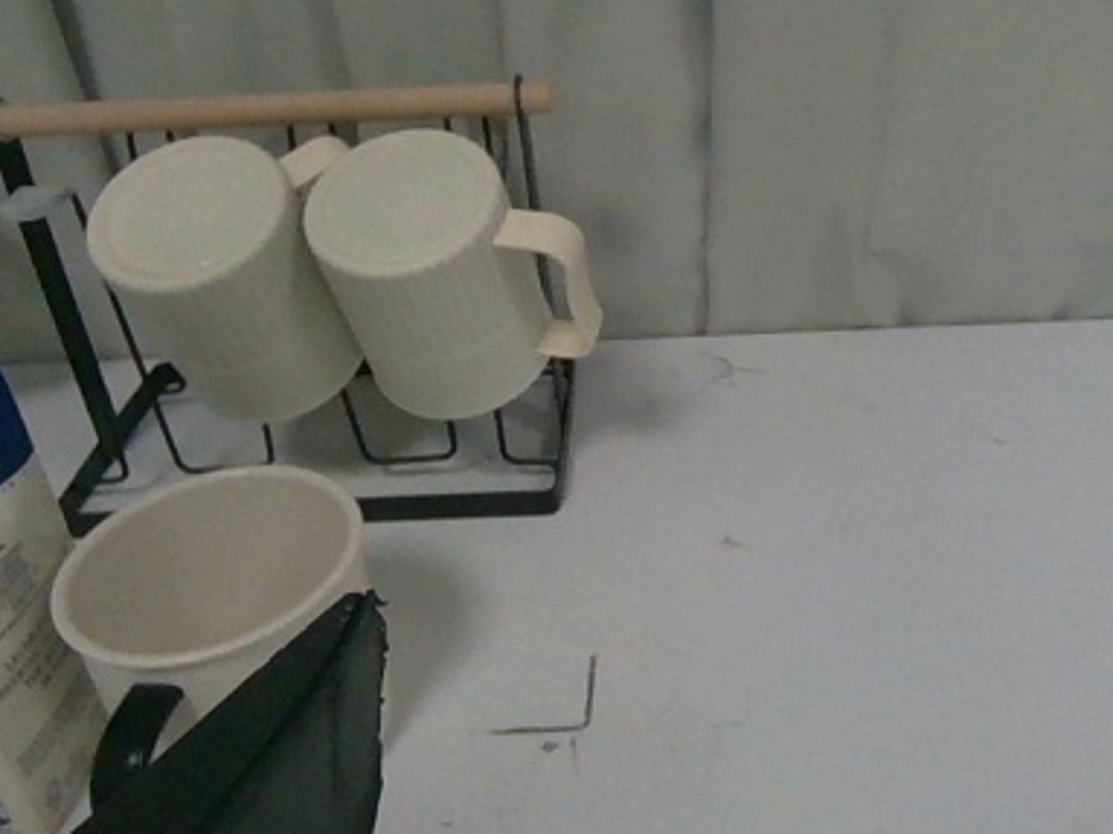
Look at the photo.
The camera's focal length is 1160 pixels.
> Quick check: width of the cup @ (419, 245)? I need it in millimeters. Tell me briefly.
The cup @ (419, 245): about 86mm.
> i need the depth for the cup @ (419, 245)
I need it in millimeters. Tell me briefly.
Estimated at 416mm.
